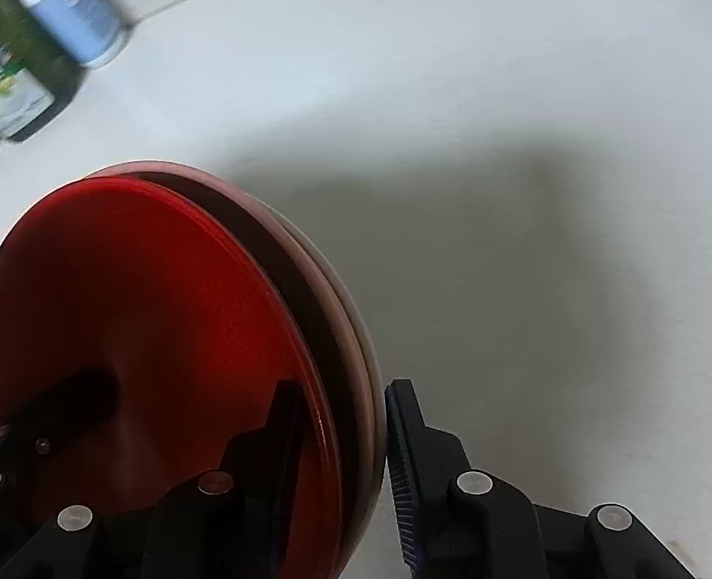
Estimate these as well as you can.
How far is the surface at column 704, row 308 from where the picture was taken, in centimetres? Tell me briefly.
The camera sees the surface at column 704, row 308 at a depth of 19.2 cm.

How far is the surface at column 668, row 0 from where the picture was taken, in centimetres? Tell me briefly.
The camera sees the surface at column 668, row 0 at a depth of 25.8 cm.

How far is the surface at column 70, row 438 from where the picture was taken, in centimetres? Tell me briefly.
The camera sees the surface at column 70, row 438 at a depth of 12.6 cm.

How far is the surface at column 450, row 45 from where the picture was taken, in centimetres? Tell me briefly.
The camera sees the surface at column 450, row 45 at a depth of 28.2 cm.

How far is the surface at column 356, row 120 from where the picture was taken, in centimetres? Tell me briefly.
The camera sees the surface at column 356, row 120 at a depth of 27.7 cm.

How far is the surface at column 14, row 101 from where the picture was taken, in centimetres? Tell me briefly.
The camera sees the surface at column 14, row 101 at a depth of 32.8 cm.

